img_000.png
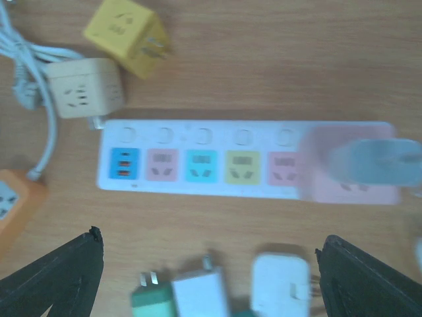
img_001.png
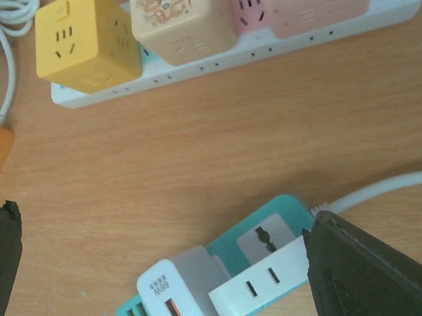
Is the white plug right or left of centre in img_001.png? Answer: right
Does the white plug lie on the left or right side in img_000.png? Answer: left
